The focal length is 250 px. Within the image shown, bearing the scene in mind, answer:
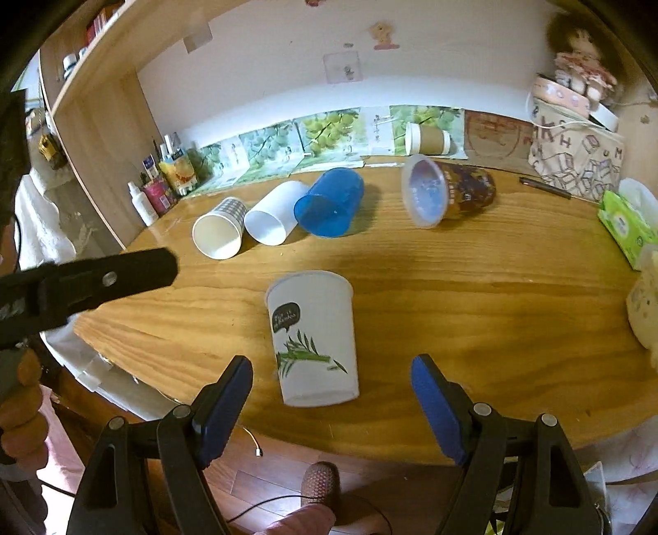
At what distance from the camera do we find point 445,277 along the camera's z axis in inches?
9.33

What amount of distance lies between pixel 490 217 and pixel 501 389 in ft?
0.753

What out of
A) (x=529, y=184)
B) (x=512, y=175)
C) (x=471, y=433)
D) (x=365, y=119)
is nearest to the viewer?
(x=471, y=433)

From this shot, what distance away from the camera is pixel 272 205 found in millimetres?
292

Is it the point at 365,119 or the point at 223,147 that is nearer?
the point at 365,119

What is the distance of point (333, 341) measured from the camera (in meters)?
0.153

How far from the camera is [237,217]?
0.316m

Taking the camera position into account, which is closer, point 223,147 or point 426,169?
point 426,169

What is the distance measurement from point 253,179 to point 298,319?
473mm

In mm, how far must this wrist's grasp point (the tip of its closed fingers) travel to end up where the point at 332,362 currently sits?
21

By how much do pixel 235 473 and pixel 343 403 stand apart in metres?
0.910

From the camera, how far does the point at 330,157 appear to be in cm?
49.6

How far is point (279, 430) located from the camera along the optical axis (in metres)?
0.174

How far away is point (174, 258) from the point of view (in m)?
0.103

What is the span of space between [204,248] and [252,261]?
80 mm

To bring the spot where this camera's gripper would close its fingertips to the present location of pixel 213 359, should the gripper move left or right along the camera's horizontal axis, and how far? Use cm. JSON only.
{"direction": "left", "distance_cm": 12.1}

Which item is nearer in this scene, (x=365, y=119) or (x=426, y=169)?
(x=426, y=169)

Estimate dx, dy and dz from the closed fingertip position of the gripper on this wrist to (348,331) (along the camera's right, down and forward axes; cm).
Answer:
(0.9, -1.0, 3.2)

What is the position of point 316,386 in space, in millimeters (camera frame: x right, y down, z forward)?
(-10, 58, 146)

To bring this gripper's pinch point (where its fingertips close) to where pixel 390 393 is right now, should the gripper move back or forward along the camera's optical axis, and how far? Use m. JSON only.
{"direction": "forward", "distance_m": 0.049}

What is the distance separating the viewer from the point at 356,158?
470 mm

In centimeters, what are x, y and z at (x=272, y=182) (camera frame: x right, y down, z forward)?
(-12.4, -22.0, 47.4)

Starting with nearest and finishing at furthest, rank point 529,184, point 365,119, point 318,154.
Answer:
point 529,184
point 365,119
point 318,154

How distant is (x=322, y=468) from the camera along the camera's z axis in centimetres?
68.7

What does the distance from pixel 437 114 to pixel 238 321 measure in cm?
50.8

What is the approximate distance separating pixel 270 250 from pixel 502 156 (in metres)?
0.511

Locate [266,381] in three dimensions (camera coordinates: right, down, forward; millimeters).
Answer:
(-58, 79, 204)
